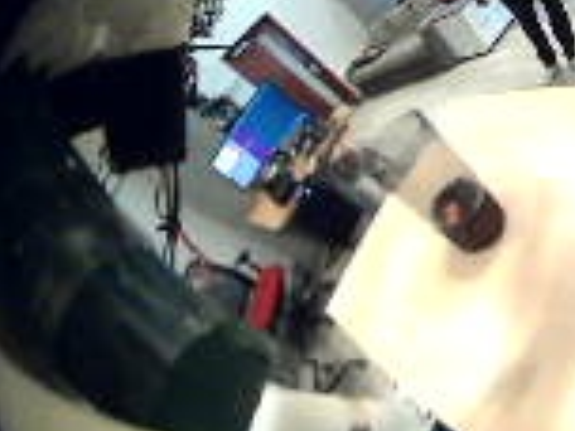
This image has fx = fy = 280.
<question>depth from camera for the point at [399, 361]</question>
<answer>48 centimetres</answer>
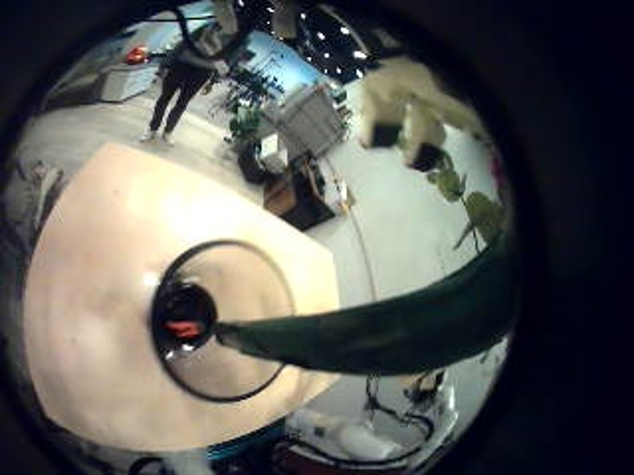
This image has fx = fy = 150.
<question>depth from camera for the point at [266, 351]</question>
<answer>12 centimetres</answer>
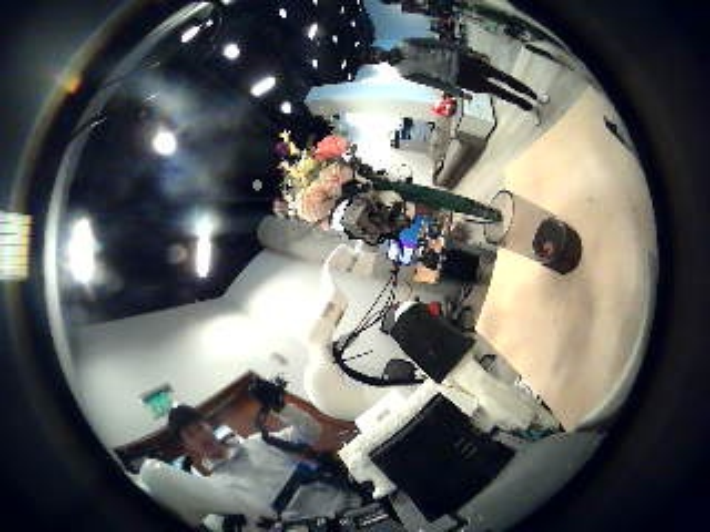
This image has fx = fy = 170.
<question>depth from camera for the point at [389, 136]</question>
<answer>372 centimetres</answer>
